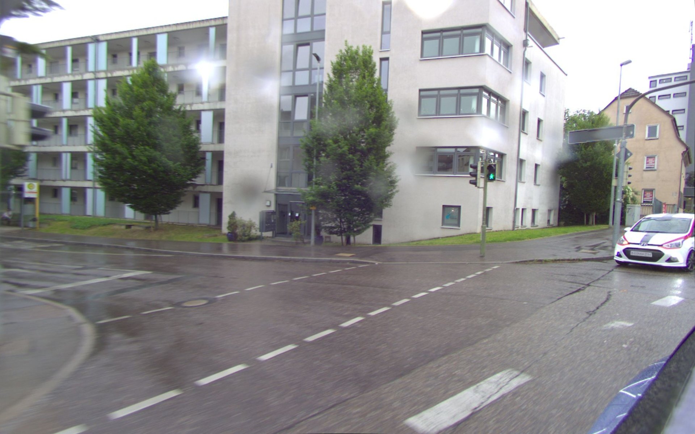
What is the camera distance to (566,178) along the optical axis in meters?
28.3

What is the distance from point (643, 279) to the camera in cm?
821

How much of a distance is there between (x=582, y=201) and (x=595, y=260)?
55.4 ft

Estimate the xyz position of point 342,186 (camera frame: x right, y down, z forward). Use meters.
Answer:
(-0.02, -1.11, 15.49)

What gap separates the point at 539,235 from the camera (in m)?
16.1

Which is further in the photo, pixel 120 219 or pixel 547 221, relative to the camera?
pixel 120 219

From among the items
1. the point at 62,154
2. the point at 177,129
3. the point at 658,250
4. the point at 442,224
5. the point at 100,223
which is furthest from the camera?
the point at 62,154

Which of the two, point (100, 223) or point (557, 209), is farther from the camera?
point (557, 209)

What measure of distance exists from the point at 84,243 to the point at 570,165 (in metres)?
31.2

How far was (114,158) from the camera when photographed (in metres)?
20.6

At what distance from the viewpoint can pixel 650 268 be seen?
969 cm

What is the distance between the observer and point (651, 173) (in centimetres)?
3310

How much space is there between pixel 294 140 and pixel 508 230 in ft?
41.3

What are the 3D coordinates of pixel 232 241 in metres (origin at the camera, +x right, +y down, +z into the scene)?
(-5.79, 1.43, 18.93)

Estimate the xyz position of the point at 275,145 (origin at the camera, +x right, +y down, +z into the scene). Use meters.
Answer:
(-4.03, -3.90, 21.51)

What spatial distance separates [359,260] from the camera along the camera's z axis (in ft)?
39.8

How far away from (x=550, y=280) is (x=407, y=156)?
1191cm

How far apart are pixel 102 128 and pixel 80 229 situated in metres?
8.41

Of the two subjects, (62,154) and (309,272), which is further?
(62,154)

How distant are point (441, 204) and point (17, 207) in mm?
30406

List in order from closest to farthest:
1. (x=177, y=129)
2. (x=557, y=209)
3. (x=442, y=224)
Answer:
(x=442, y=224) → (x=177, y=129) → (x=557, y=209)

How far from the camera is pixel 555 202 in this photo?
26709 mm

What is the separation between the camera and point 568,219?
93.3 ft
